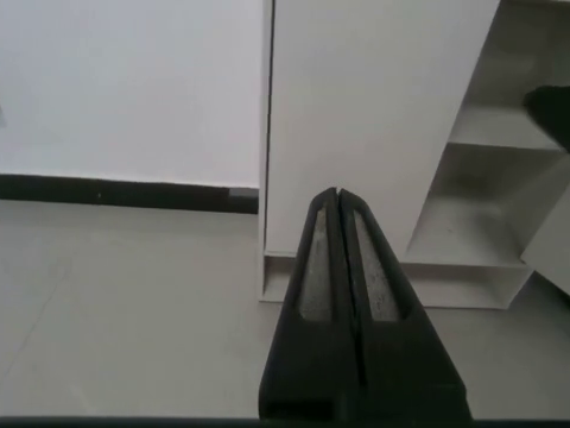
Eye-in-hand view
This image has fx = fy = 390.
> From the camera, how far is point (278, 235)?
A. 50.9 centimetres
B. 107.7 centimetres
A
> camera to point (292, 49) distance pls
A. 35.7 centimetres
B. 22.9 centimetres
A
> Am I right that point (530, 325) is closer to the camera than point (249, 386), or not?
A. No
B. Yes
A
